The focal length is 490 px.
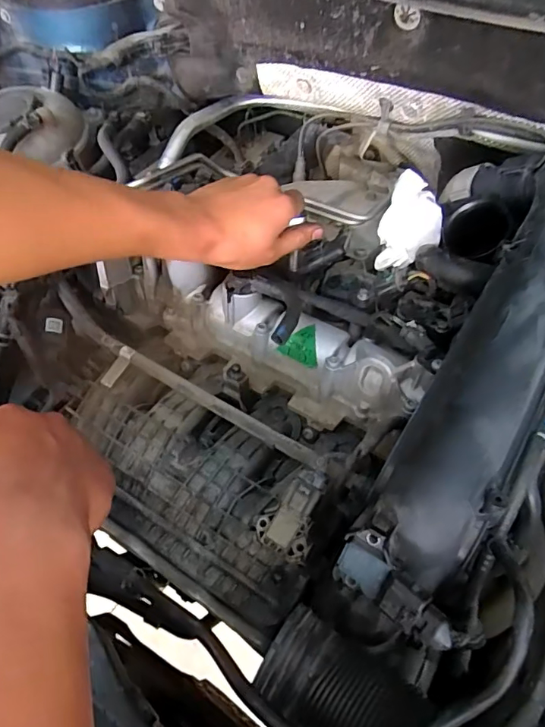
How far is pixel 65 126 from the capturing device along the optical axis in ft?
2.032

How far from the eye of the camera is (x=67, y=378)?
549mm

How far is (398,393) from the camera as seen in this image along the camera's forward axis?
1.478ft

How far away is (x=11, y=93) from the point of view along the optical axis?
2.095 feet

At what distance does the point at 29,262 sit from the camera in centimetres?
32.9

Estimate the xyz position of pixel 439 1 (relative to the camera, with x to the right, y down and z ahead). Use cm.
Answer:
(14.2, -30.9, 41.7)

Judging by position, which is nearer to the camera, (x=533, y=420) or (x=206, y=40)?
(x=533, y=420)

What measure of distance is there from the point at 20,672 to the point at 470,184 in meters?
0.551

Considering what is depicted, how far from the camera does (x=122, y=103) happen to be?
70.6cm

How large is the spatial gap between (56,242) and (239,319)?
218 millimetres

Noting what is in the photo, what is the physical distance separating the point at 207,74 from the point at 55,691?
2.426 feet

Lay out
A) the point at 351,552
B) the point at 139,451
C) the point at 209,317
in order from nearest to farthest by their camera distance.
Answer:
the point at 351,552, the point at 139,451, the point at 209,317

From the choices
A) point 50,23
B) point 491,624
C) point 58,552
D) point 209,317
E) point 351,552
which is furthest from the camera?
point 50,23

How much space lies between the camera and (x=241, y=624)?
1.332 feet

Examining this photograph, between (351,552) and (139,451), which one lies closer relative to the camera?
(351,552)

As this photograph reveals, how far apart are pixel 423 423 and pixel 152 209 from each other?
0.265 meters

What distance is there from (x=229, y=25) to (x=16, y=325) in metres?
0.459

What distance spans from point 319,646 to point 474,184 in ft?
1.506

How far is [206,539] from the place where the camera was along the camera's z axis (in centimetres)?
44.0

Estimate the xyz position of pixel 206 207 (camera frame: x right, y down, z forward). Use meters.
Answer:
(-0.057, -0.136, 0.427)

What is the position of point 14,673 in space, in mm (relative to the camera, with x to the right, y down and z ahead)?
(-92, 110, 174)

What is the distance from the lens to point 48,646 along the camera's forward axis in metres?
0.185
